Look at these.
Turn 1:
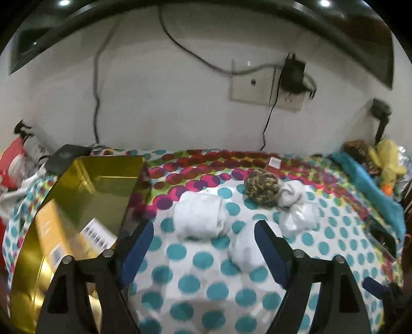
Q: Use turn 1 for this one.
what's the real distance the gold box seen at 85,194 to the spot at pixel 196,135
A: The distance is about 0.254 m.
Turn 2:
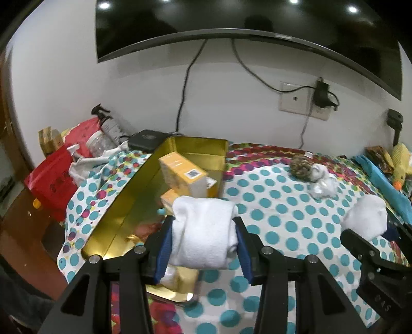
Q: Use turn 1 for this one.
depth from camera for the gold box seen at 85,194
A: Roughly 0.221 m from the viewpoint.
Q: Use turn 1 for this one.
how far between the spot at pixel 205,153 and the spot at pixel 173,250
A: Roughly 0.219 m in a straight line.
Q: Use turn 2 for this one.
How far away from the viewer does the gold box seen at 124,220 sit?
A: That's 0.242 m.
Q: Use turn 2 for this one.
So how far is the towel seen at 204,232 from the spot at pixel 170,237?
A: Somewhere around 0.022 m.
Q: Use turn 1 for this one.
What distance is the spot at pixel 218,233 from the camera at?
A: About 0.166 m.
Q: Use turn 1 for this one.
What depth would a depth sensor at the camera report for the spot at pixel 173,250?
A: I'd estimate 0.177 m.
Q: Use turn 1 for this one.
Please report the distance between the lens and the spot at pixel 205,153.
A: 0.338 m.
